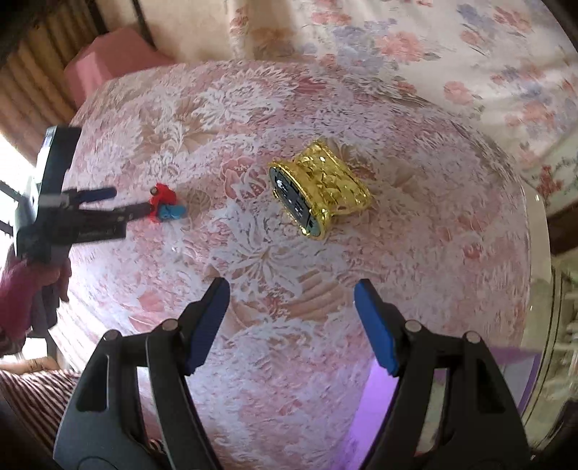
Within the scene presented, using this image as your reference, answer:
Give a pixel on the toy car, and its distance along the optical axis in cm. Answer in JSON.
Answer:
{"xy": [164, 206], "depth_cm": 26.9}

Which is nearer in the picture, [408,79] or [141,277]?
[141,277]

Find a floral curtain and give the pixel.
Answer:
[433,43]

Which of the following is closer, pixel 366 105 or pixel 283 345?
pixel 283 345

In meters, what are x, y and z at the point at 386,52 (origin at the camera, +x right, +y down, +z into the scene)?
(0.265, -0.487, 0.433)

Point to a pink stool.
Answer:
(108,61)

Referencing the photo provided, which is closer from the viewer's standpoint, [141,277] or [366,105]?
[141,277]

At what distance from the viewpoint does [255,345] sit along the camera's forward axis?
0.232 metres

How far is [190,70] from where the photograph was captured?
1.291 ft

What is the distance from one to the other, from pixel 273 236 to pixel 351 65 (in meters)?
0.586

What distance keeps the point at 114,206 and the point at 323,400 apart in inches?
16.98

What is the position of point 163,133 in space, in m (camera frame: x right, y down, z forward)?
(-0.234, -0.173, 0.333)

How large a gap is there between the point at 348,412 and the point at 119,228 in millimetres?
328

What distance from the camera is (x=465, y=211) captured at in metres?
0.282

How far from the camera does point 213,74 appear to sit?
15.05 inches

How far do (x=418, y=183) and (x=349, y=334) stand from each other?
23.7 cm

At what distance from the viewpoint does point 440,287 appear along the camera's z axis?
0.248m

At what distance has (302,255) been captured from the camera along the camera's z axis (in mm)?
263

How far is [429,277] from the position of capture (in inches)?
9.94

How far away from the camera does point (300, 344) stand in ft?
0.763
